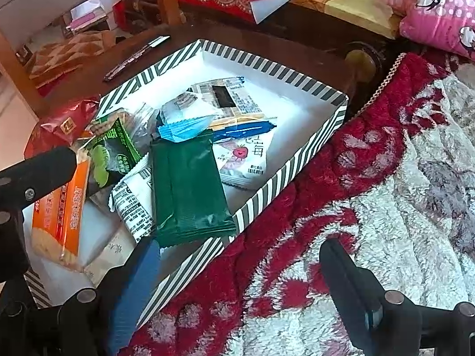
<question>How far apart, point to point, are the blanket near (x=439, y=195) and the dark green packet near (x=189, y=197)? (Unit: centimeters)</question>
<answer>I get 23.2 cm.</answer>
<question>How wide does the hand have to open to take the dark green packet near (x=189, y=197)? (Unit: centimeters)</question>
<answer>Just about 4.8 cm.</answer>
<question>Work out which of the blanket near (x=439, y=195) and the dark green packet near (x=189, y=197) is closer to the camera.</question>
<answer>The dark green packet is closest.</answer>
